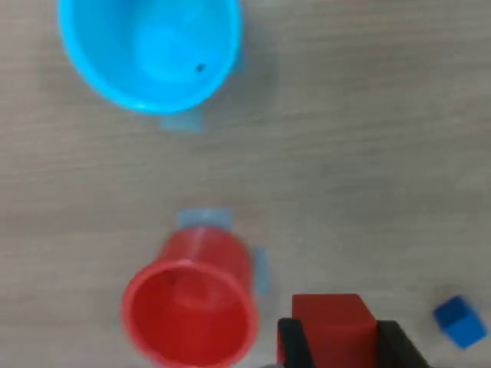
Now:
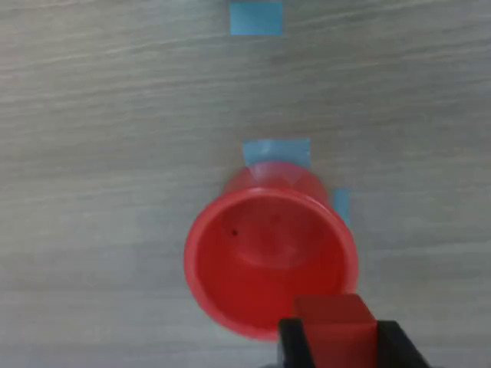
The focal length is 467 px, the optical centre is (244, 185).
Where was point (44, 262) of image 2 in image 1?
[14, 305]
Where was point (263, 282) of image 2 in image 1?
[193, 326]
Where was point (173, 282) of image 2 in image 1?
[123, 322]
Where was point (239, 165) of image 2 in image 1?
[175, 229]
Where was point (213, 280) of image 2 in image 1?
[147, 329]
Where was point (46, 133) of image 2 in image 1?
[14, 201]
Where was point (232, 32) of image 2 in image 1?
[164, 128]
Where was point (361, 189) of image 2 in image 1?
[274, 249]
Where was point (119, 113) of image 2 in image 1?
[74, 187]
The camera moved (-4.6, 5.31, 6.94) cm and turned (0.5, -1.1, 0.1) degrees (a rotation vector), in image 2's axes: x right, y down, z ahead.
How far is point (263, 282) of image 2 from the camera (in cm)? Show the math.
In image 1: (193, 326)
Lens distortion: small
Without the rotation = (193, 326) rotated by (-0.5, 1.1, -0.1) degrees = (202, 330)
Shift in x = 202 − 263 = -61 px
Pixels from centre = 202 − 244 = -42 px
Depth = (focal length × move right − pixels from centre × move ahead) / shift = (467 × (-4.6) − (-42) × 6.94) / (-61) = (-2148.2 − (-291.48)) / (-61) = -1856.72 / (-61) = 30.4 cm
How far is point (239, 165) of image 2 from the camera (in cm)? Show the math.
In image 1: (175, 229)
Lens distortion: small
Without the rotation = (175, 229) rotated by (-0.5, 1.1, -0.1) degrees = (184, 233)
Shift in y = 233 − 165 = 68 px
Pixels from centre = 233 − 185 = 48 px
Depth = (focal length × move down − pixels from centre × move ahead) / shift = (467 × 5.31 − 48 × 6.94) / 68 = (2479.77 − 333.12) / 68 = 2146.65 / 68 = 31.6 cm
